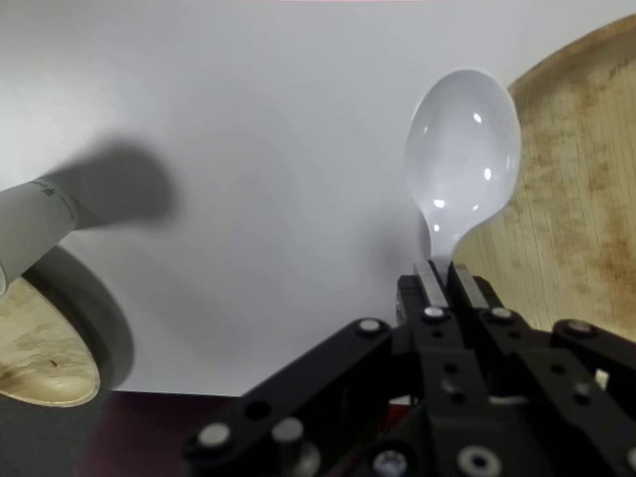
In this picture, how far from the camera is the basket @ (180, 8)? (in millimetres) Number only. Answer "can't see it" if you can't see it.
can't see it
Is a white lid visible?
no
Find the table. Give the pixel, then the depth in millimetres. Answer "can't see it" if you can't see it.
(253, 131), 333 millimeters
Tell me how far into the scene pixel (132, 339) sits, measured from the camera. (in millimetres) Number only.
510
